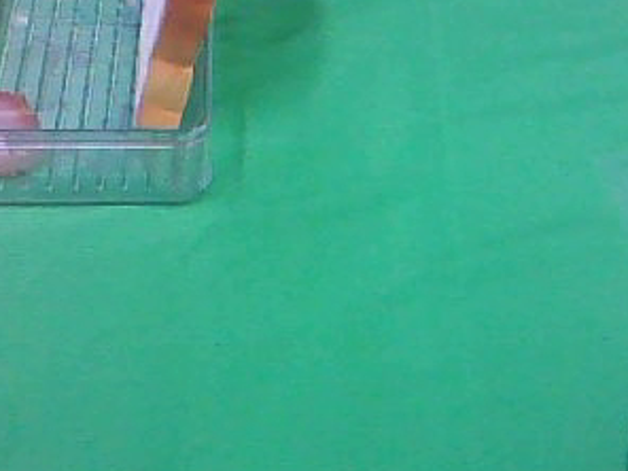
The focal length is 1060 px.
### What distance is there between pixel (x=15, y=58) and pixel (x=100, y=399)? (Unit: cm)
Close to 19.9 centimetres.

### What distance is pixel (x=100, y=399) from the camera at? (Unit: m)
Approximately 0.400 metres.

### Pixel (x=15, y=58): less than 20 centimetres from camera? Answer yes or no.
no

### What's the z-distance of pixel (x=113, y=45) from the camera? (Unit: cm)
Looks like 52.3 centimetres.

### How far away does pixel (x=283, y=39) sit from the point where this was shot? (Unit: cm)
The camera is 53.4 centimetres from pixel (x=283, y=39).

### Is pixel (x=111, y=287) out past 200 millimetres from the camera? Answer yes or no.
yes

